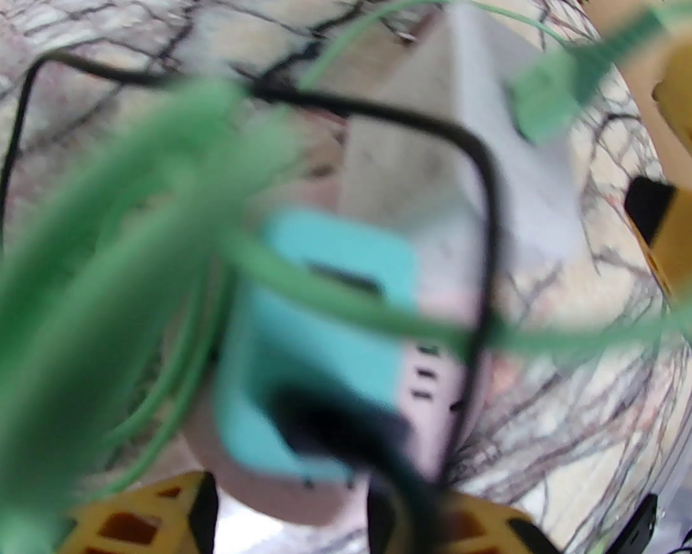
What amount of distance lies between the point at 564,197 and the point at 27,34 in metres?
0.181

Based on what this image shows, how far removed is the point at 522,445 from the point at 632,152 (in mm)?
243

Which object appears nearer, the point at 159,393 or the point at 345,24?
the point at 159,393

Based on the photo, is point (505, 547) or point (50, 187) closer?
point (505, 547)

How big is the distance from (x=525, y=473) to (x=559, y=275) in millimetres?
99

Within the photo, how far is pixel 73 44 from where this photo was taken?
11.3 cm

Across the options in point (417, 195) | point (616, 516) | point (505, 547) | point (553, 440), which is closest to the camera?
point (505, 547)

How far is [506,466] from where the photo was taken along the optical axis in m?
0.171

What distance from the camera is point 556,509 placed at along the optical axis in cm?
18.7

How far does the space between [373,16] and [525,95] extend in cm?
13.4

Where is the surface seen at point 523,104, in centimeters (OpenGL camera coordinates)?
(3.3, 3.1, -6.7)

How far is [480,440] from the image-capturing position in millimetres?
165

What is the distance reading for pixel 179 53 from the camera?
0.130 metres

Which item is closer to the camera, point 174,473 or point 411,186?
point 411,186

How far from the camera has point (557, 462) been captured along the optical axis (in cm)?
18.8

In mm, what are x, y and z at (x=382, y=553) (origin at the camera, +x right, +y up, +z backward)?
(9, -58, -75)

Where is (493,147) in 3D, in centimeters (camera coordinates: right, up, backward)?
(2.5, 2.1, -6.6)

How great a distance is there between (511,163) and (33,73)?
153mm

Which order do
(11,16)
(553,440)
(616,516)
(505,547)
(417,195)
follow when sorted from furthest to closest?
(616,516), (553,440), (11,16), (417,195), (505,547)

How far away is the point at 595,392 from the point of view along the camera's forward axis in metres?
0.205

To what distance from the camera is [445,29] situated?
73 mm

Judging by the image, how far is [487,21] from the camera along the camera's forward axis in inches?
2.98

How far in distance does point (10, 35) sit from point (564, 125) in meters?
0.182
